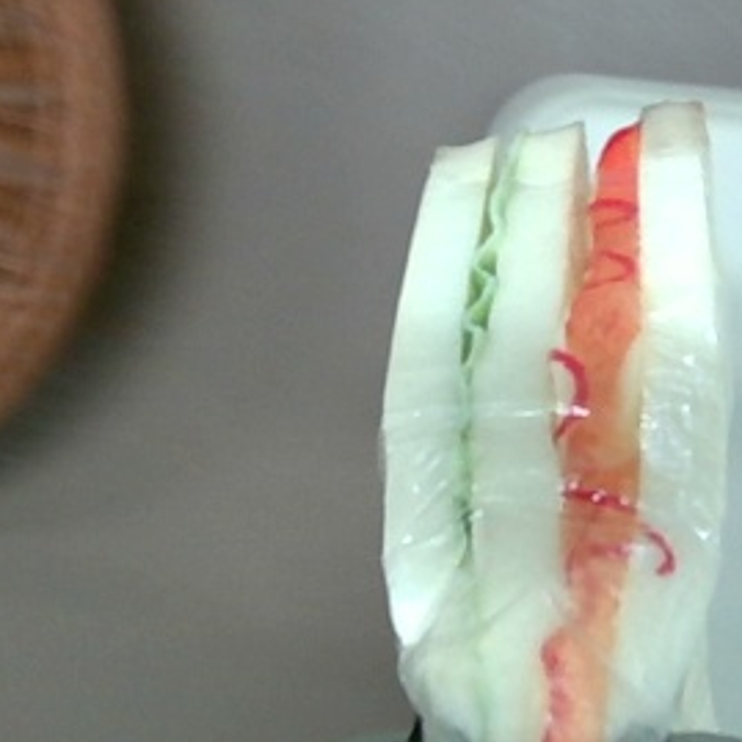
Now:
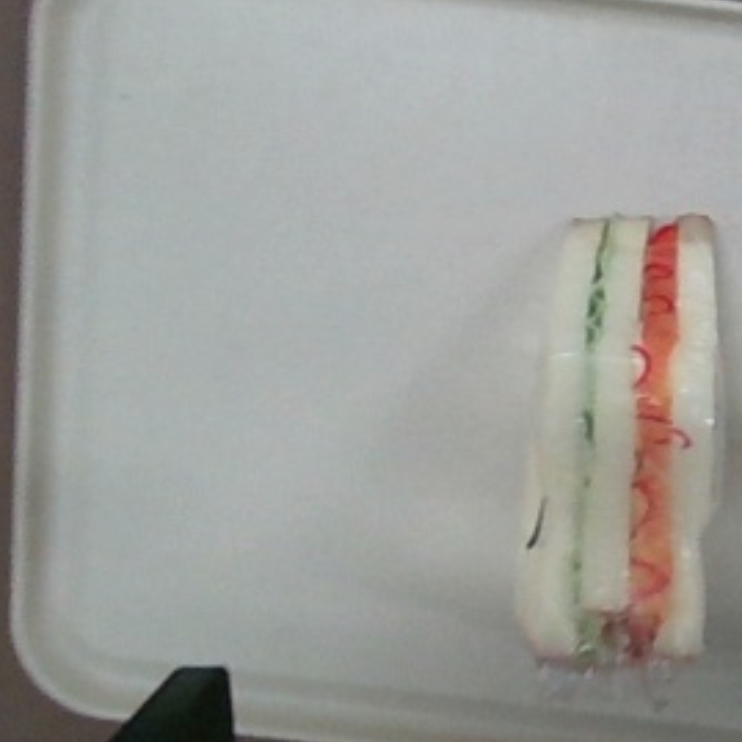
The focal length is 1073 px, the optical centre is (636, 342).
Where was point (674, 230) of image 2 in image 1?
moved
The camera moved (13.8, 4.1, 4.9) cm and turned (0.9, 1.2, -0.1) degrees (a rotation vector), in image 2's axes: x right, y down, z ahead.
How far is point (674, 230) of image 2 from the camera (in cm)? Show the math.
In image 1: it moved, so can't triangulate
Depth by eye: about 33.4 cm
